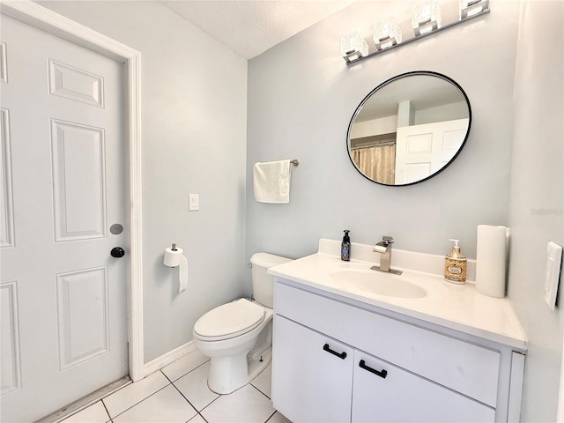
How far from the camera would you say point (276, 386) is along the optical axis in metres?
1.13

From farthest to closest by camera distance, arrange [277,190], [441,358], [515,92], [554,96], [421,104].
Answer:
[277,190] > [421,104] > [515,92] > [441,358] > [554,96]

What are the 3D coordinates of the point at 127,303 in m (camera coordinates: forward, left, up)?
(1.38, 0.95, -0.57)

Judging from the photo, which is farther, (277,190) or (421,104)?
(277,190)

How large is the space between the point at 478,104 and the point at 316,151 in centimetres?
83

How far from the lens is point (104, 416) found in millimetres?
1158

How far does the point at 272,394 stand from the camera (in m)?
1.14

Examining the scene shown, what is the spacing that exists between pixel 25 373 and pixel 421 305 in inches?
70.2

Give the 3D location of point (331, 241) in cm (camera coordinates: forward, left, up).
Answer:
(145, -32, -20)

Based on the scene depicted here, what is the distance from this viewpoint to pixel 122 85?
1307mm

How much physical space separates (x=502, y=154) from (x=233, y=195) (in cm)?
164

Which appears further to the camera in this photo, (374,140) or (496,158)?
(374,140)

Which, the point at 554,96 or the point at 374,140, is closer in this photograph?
the point at 554,96

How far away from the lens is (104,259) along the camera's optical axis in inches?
50.8

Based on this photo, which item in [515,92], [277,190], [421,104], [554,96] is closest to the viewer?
[554,96]

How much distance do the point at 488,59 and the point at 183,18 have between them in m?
1.74

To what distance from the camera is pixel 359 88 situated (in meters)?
1.34

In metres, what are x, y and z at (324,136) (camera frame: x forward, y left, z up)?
(1.48, -0.28, 0.50)

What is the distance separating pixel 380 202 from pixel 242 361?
128 centimetres

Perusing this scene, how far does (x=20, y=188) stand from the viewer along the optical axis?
102 cm

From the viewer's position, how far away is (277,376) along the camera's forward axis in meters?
1.12

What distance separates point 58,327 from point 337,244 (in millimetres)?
1575

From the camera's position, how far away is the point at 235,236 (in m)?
1.92
